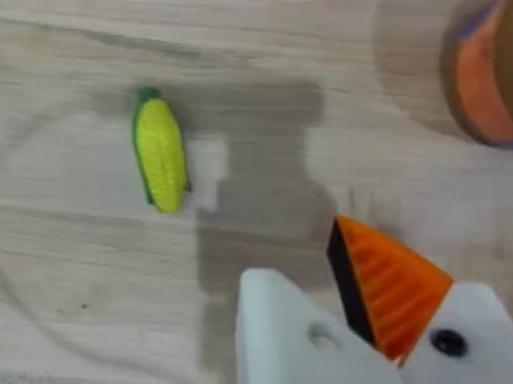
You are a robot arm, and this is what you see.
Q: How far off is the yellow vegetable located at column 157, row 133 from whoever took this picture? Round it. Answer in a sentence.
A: Measured from the camera, the yellow vegetable located at column 157, row 133 is 13 inches away.
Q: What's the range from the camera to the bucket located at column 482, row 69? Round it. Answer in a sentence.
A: The distance from the camera to the bucket located at column 482, row 69 is 13 inches.
